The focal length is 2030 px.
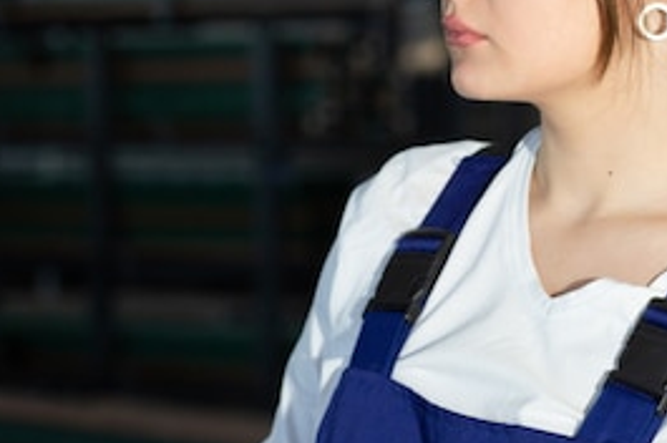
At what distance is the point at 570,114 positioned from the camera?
134 cm

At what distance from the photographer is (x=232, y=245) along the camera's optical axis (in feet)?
16.9

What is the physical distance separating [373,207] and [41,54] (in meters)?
4.17

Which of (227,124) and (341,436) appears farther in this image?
(227,124)

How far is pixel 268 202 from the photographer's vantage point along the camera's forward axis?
448cm

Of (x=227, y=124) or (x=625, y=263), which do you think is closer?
(x=625, y=263)

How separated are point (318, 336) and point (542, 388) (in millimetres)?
224

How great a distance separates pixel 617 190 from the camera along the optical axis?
4.41 feet

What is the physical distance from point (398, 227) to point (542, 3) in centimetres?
22

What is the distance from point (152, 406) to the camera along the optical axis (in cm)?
448

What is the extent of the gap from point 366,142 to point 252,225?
0.62 meters

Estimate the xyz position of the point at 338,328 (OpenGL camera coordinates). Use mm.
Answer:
(4, -73, -1404)

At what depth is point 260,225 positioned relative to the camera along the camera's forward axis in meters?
4.50

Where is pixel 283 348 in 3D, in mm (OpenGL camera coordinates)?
(-111, -280, -4517)

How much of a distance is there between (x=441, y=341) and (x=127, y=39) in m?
4.01

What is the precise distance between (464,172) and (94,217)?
340cm

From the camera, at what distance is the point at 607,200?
135cm

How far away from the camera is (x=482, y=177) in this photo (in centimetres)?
141

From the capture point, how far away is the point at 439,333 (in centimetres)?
132

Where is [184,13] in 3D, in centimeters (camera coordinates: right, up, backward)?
(-33, 46, -446)

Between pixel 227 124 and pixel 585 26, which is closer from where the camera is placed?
pixel 585 26
